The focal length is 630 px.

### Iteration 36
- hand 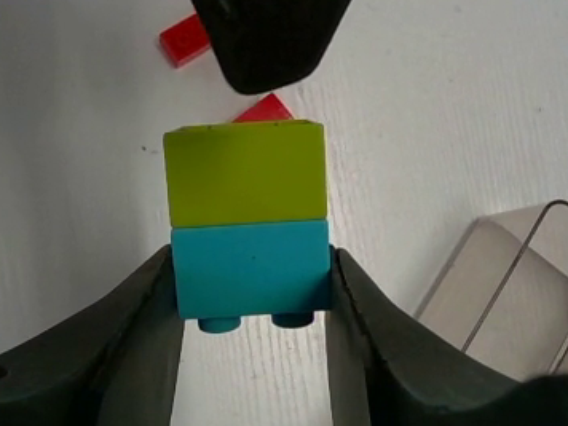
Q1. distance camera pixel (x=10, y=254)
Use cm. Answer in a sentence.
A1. In camera coordinates, pixel (x=10, y=254) has a depth of 27.3cm.

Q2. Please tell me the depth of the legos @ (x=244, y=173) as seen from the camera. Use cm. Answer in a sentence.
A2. The legos @ (x=244, y=173) appears at a camera distance of 12.2cm.

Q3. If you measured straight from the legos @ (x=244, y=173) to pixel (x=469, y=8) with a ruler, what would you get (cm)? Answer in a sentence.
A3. Measured in 3D, the distance from the legos @ (x=244, y=173) to pixel (x=469, y=8) is 26.1cm.

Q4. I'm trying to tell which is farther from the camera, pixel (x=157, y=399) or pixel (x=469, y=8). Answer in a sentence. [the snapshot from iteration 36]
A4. Between pixel (x=157, y=399) and pixel (x=469, y=8), the object deeper in the scene is pixel (x=469, y=8).

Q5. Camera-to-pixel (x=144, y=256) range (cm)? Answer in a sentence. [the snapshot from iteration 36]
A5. The range from the camera to pixel (x=144, y=256) is 28.5cm.


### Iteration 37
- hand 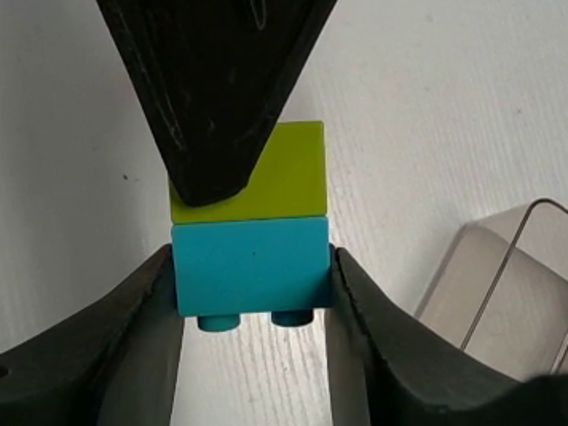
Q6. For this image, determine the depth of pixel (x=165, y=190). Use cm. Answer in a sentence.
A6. Along the camera's viewing axis, pixel (x=165, y=190) is 29.3cm out.

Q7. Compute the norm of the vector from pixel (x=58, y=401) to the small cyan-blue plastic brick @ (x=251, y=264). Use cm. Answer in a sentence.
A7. A straight line from pixel (x=58, y=401) to the small cyan-blue plastic brick @ (x=251, y=264) would be 6.3cm long.

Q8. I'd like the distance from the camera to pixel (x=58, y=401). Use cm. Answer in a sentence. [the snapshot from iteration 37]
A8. The z-distance from the camera to pixel (x=58, y=401) is 6.5cm.

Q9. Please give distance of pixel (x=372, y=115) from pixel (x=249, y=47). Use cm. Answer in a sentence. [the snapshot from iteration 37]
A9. Pixel (x=372, y=115) and pixel (x=249, y=47) sit about 21.8cm from each other.

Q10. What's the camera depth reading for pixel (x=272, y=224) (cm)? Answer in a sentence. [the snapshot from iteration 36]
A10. Pixel (x=272, y=224) sits 12.4cm from the camera.

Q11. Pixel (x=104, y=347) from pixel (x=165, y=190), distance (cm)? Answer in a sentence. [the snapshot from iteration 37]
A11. Measured in 3D, the distance from pixel (x=104, y=347) to pixel (x=165, y=190) is 20.9cm.

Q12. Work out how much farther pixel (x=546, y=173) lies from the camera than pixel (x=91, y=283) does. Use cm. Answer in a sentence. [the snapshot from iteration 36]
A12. Taking pixel (x=91, y=283) as the reference, pixel (x=546, y=173) is farther away by 5.6cm.

